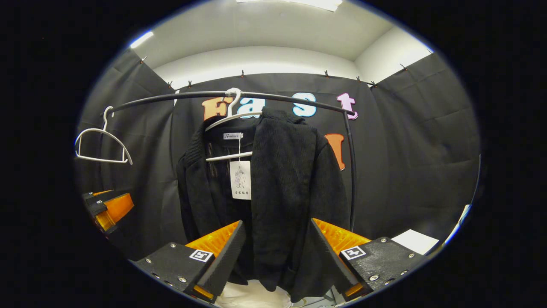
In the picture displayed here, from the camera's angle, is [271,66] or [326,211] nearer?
[326,211]

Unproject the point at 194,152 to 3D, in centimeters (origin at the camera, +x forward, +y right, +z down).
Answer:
(28.2, -18.8, -1.3)

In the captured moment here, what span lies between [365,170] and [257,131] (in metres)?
1.044

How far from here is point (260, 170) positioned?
0.234 metres

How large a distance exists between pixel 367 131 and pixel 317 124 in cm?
46.8

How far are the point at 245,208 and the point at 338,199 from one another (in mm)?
219

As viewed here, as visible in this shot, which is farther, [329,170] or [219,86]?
[219,86]

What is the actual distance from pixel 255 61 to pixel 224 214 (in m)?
1.858

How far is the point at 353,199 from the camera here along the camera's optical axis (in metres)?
0.440

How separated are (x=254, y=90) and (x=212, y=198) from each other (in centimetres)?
107.0

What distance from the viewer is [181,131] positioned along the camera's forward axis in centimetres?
96.5

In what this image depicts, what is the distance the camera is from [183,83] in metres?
1.089

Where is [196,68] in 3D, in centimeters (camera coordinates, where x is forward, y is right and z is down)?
(112.4, -96.2, -122.8)

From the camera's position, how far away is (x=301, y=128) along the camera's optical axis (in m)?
0.226

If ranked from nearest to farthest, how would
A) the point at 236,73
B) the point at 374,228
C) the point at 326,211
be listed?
1. the point at 326,211
2. the point at 374,228
3. the point at 236,73

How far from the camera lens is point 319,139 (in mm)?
221

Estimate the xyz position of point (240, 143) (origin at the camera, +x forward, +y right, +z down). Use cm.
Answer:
(30.6, -7.8, -3.6)

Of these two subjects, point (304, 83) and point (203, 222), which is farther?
point (304, 83)

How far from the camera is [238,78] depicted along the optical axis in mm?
1070

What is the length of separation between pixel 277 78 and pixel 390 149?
4.135 feet

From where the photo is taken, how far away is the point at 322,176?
0.210 m

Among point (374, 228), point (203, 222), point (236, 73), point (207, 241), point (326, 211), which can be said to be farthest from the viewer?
point (236, 73)

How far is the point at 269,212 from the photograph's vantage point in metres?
0.225
